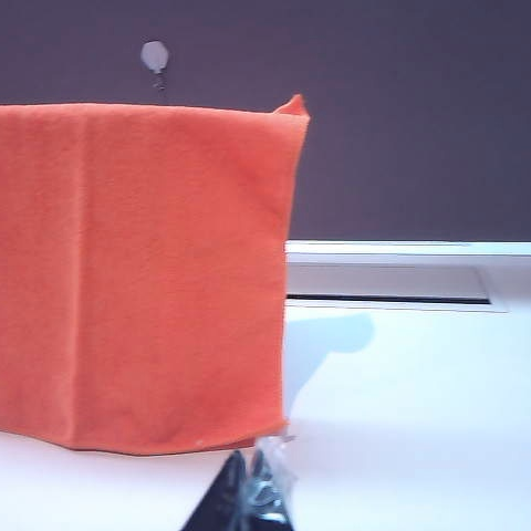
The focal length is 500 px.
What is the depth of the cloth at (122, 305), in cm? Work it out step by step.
Physical span ≈ 23.8 cm
Edge pixels: (122, 451), (123, 105)
Apparent span = √((123 − 122)² + (451 − 105)²) = 346 px
Distance from the camera = focal length × physical span ÷ apparent span = 500 × 23.8 ÷ 346 = 34.4 cm
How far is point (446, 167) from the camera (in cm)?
60.0
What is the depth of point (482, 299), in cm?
54.1
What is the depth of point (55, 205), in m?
0.351
